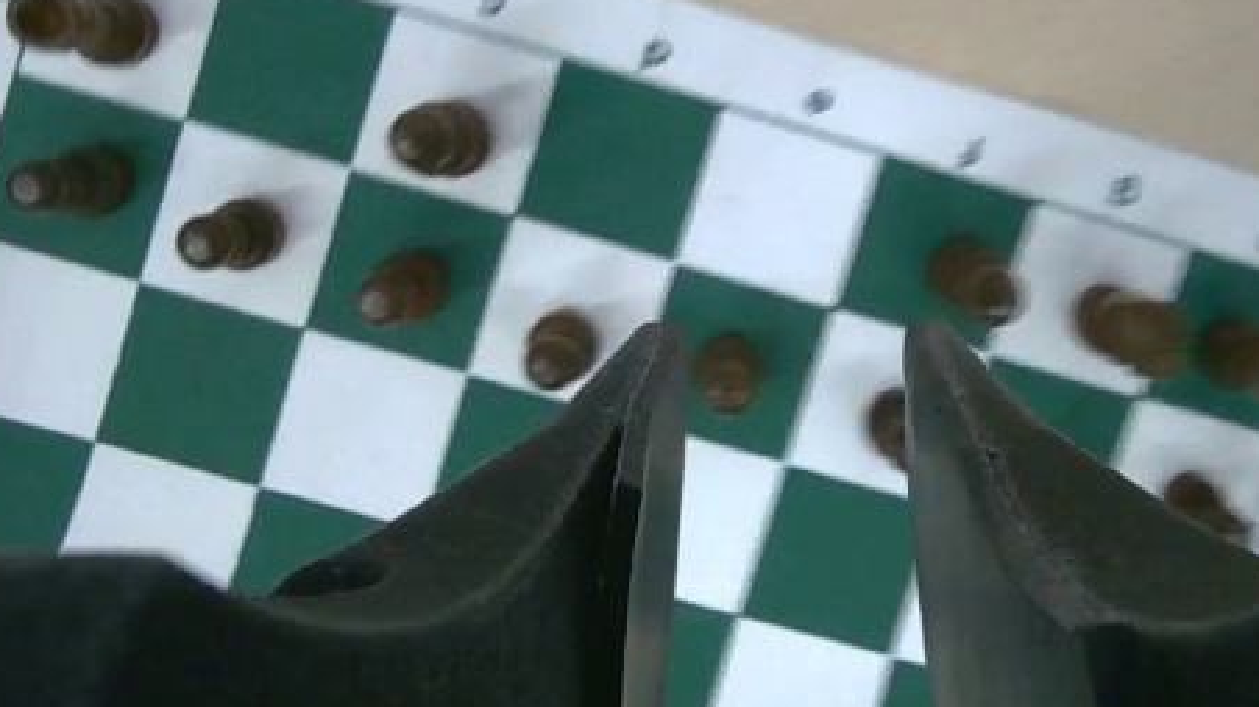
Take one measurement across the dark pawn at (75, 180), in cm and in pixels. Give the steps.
Real size ~ 2.6 cm
Edge pixels: (6, 180), (135, 180)
Apparent size = 135 - 6 = 129 px
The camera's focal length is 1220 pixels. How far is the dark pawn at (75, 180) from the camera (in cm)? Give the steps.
Depth = focal length * real size / apparent size = 1220 * 2.6 / 129 = 24.6 cm
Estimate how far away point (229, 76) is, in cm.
26.1
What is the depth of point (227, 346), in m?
0.27
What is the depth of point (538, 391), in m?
0.27
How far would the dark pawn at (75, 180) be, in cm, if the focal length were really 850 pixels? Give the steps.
Depth = focal length * real size / apparent size = 850 * 2.6 / 129 = 17.1 cm
